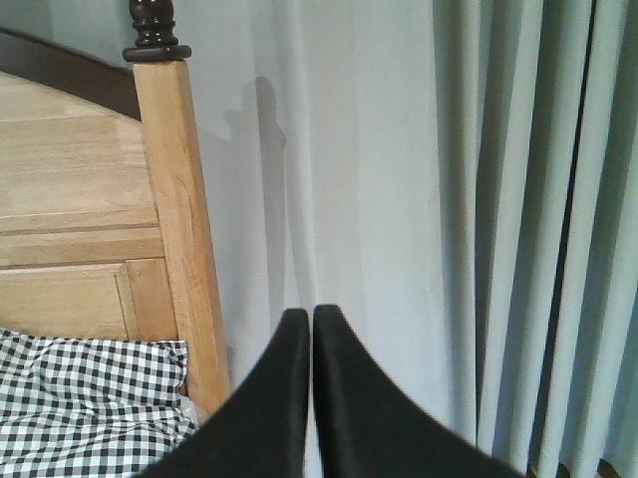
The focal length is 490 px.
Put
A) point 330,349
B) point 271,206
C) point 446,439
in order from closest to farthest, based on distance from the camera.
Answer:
point 446,439
point 330,349
point 271,206

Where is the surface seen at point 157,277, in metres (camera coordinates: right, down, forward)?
(-0.245, 0.095, 0.796)

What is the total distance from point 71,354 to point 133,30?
53.8cm

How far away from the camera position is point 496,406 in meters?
1.088

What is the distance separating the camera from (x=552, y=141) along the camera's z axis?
91.5 centimetres

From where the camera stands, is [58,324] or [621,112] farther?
[621,112]

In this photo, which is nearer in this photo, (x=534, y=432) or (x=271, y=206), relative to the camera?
(x=271, y=206)

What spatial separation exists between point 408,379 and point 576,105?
1.904 feet

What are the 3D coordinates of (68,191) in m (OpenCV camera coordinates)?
(-0.368, -0.041, 0.759)

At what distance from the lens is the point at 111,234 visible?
0.777 m

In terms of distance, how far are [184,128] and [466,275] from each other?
60.7 cm

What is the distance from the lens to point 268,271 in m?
0.925

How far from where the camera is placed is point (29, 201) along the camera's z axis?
2.508ft

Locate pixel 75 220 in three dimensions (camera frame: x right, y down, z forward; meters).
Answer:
(-0.364, 0.003, 0.772)

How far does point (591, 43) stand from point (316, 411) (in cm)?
94.5

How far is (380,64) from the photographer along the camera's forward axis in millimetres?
812

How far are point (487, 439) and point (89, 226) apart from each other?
95.2cm

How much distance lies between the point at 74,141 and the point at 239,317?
0.417 metres

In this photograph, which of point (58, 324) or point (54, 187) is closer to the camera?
point (54, 187)

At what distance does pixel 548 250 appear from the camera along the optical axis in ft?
3.189

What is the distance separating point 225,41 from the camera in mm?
818

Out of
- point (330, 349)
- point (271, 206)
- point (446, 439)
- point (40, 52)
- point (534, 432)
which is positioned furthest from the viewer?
point (534, 432)

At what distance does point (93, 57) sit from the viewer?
0.713m
